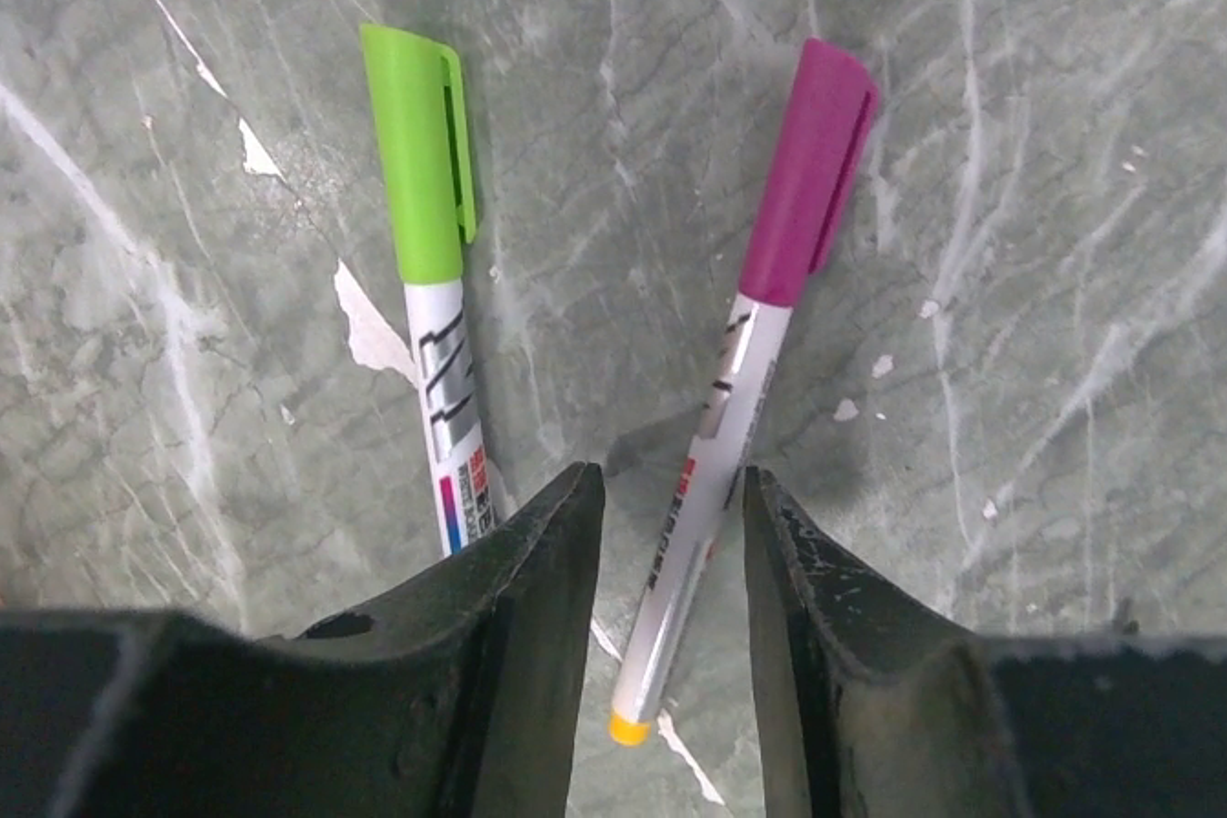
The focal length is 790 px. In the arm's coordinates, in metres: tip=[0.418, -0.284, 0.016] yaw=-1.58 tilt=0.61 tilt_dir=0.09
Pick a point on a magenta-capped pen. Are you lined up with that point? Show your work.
Magenta-capped pen: at (741, 359)
Where the gripper would land if it went straight down: (675, 476)
Gap right in the image ≈ 0.012 m
Gap up in the image ≈ 0.024 m
Image right, in the arm's axes = (cos(yaw), sin(yaw)) = (cos(-1.58), sin(-1.58)) = (-0.009, -1.000)
Image up, in the arm's axes = (-sin(yaw), cos(yaw)) = (1.000, -0.009)
Move = gap right × image right + gap up × image up = 0.012 × (-0.009, -1.000) + 0.024 × (1.000, -0.009) = (0.024, -0.012) m
New position = tip + move = (0.418, -0.284) + (0.024, -0.012) = (0.442, -0.296) m
Distance to move = √(0.024² + (-0.012)²) = 0.027 m
Lined up (within 0.02 m)? 0.027 ≥ 0.02, so no
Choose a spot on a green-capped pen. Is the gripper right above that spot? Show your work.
Green-capped pen: at (428, 269)
Where the gripper would land if it went straight down: (675, 476)
Gap right in the image ≈ -0.042 m
Gap up in the image ≈ 0.039 m
Image right, in the arm's axes = (cos(yaw), sin(yaw)) = (cos(-1.58), sin(-1.58)) = (-0.009, -1.000)
Image up, in the arm's axes = (-sin(yaw), cos(yaw)) = (1.000, -0.009)
Move = gap right × image right + gap up × image up = -0.042 × (-0.009, -1.000) + 0.039 × (1.000, -0.009) = (0.039, 0.042) m
New position = tip + move = (0.418, -0.284) + (0.039, 0.042) = (0.457, -0.242) m
Distance to move = √(0.039² + 0.042²) = 0.057 m
Lined up (within 0.02 m)? 0.057 ≥ 0.02, so no
